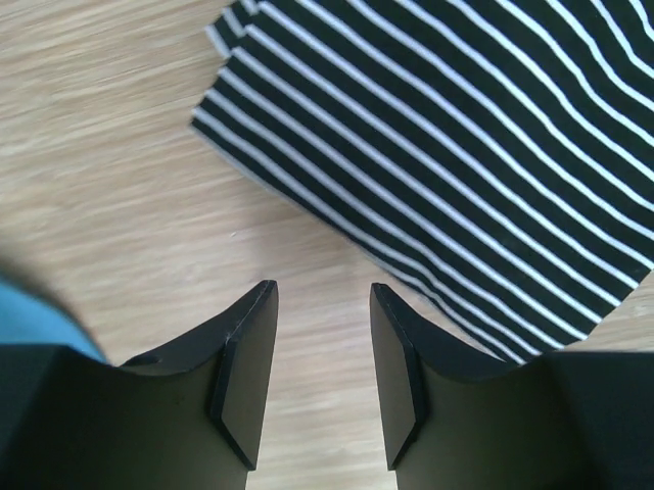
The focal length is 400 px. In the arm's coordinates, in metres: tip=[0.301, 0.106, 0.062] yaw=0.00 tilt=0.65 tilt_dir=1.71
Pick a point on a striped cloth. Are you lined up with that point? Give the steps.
Striped cloth: pixel (468, 137)
Spot straight below the gripper: (332, 259)
Offset right in the image ~ 0.054 m
Offset up in the image ~ 0.057 m
Image right, in the arm's axes = (cos(yaw), sin(yaw)) = (cos(0.00), sin(0.00)) = (1.000, 0.000)
Image up, in the arm's axes = (-sin(yaw), cos(yaw)) = (0.000, 1.000)
Move = offset right * image right + offset up * image up = 0.054 * (1.000, 0.000) + 0.057 * (0.000, 1.000) = (0.054, 0.057) m
Target = tip + move = (0.301, 0.106) + (0.054, 0.057) = (0.355, 0.163) m
Distance to move = sqrt(0.054**2 + 0.057**2) = 0.079 m
Lined up (within 0.02 m)? 0.079 >= 0.02, so no
